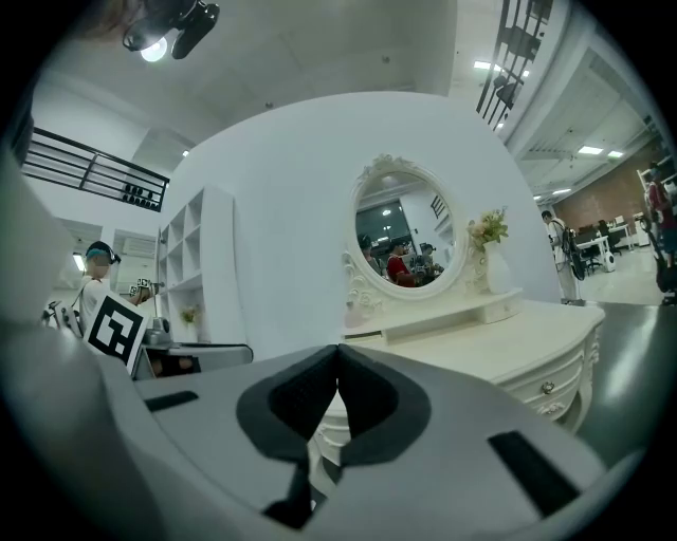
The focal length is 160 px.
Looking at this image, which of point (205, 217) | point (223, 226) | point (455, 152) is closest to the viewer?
point (455, 152)

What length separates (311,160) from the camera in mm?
858

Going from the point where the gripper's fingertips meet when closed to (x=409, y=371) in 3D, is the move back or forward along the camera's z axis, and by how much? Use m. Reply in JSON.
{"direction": "back", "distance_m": 0.037}

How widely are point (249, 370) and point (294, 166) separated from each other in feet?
3.636

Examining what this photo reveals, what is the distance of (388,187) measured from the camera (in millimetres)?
722

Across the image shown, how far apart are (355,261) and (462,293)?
0.481 metres

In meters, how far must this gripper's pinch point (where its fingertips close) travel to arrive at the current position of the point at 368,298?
0.576

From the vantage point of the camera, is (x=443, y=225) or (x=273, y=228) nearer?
(x=443, y=225)

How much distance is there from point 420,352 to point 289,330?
66.7cm

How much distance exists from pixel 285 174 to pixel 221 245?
0.625 m

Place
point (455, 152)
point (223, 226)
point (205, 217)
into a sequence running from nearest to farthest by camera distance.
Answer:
1. point (455, 152)
2. point (205, 217)
3. point (223, 226)

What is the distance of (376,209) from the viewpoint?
0.736 meters

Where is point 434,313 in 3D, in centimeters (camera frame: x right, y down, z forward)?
(35.1, 16.6, 52.4)

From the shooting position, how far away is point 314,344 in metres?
0.779

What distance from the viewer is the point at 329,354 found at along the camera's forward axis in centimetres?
9.5

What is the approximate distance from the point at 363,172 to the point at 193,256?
125.9cm

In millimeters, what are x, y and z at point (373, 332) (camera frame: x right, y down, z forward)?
(132, 239, 564)

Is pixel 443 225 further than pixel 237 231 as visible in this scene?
No

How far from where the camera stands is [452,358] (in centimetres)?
33.7

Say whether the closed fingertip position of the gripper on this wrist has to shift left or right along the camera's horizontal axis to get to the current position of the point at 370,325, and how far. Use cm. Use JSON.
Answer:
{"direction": "right", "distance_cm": 13.2}

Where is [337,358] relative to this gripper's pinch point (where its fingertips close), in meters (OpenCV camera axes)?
(0.007, 0.008, -0.007)

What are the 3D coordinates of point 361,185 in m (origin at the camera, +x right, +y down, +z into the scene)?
(0.109, -0.401, 0.715)

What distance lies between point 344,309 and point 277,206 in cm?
72.1

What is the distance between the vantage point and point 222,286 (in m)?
0.860

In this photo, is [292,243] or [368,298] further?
[292,243]

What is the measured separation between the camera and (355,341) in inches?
22.58

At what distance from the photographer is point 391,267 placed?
69.3 centimetres
